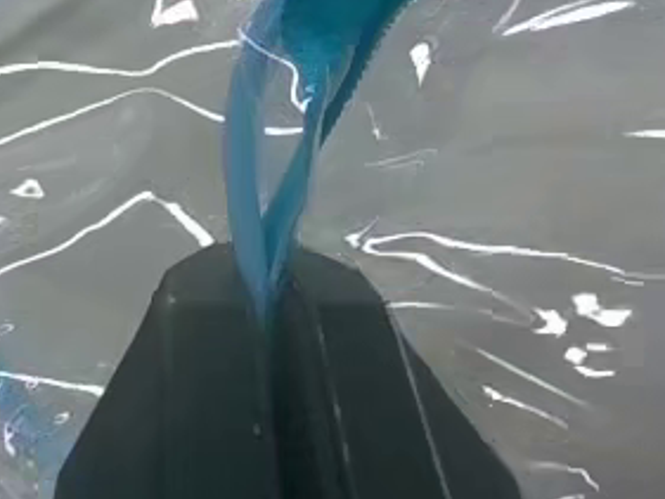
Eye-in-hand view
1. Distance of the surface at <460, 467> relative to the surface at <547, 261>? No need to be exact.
101 mm
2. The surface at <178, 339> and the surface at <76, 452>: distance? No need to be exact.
12 mm
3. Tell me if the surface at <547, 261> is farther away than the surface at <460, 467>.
yes
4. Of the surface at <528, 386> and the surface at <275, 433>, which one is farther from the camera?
the surface at <528, 386>
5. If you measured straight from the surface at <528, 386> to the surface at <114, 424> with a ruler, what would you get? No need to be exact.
100 mm
